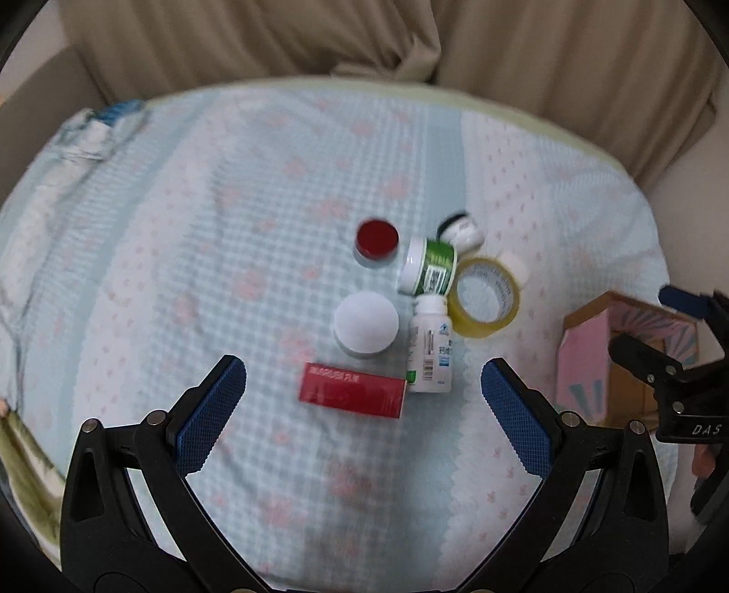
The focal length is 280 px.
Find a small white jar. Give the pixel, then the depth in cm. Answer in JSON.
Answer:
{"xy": [461, 229], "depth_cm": 33.6}

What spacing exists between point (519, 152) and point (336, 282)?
1.470 feet

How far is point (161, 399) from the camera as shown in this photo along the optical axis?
24.5cm

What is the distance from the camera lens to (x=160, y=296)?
0.297m

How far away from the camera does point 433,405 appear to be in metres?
0.271

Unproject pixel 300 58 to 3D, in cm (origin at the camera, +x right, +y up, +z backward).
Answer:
(-19.3, 66.8, -62.5)

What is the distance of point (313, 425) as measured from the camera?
0.255 m

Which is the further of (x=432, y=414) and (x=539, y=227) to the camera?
(x=539, y=227)

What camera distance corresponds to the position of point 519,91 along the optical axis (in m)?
0.556

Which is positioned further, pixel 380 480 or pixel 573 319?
pixel 573 319

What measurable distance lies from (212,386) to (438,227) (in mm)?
338

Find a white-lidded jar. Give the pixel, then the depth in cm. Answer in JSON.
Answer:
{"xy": [365, 324], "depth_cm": 28.7}

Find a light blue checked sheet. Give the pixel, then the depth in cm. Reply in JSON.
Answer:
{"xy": [228, 228], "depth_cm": 34.6}

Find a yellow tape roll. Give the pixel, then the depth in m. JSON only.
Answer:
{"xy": [484, 297], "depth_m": 0.329}

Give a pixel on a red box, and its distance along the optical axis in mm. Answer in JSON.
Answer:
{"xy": [351, 396], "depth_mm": 245}

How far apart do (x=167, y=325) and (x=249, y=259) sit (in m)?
0.138

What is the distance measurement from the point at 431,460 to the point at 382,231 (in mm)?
261

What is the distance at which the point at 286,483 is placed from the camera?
0.224m

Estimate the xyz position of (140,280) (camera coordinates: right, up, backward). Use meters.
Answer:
(-0.317, 0.003, -0.303)

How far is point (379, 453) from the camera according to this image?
0.807 ft

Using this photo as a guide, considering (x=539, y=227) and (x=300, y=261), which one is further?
(x=539, y=227)

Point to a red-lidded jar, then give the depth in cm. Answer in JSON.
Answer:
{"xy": [377, 237], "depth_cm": 32.2}

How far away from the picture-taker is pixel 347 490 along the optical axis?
0.226 meters
